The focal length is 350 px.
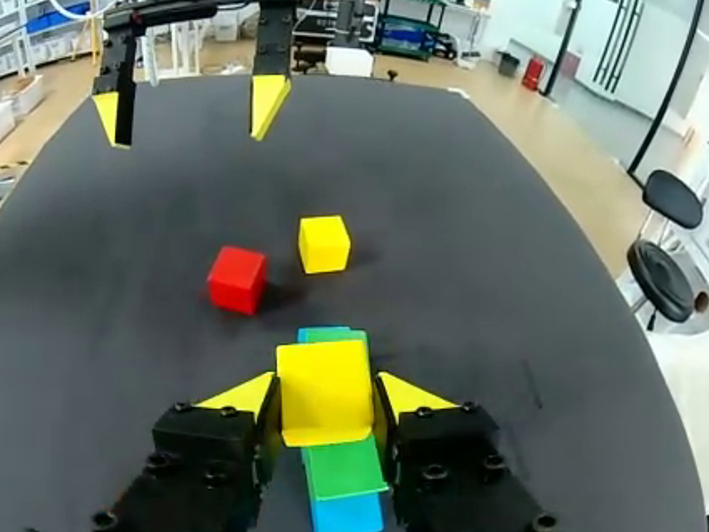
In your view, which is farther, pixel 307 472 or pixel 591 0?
pixel 591 0

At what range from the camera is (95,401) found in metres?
0.162

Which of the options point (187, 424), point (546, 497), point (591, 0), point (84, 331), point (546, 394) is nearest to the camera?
point (187, 424)

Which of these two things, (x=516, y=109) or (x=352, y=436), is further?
(x=516, y=109)

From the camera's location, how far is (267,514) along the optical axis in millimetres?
147

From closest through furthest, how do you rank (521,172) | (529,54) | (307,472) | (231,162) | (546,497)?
(307,472) < (546,497) < (231,162) < (521,172) < (529,54)

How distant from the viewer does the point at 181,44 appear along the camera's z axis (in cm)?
211.2

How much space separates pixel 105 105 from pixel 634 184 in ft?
12.152

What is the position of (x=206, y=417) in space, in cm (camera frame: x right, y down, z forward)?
(-3.5, 3.7, 7.3)

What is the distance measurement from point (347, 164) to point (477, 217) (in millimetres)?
145

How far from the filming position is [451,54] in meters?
3.612

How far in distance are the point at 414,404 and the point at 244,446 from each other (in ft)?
0.146

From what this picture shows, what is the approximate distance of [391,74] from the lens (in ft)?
7.458

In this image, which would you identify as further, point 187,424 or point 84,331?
point 84,331

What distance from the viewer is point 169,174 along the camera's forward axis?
307mm

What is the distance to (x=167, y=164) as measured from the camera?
317 mm

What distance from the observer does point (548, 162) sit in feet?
7.367

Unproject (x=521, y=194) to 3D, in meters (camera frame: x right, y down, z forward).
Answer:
(0.201, -0.084, 0.384)

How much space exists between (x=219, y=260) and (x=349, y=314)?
9.4 cm

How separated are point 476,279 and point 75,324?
0.311m

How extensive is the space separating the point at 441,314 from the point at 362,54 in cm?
226.6

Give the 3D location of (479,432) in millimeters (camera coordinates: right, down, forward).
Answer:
(29, 39, 72)

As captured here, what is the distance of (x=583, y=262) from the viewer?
323mm
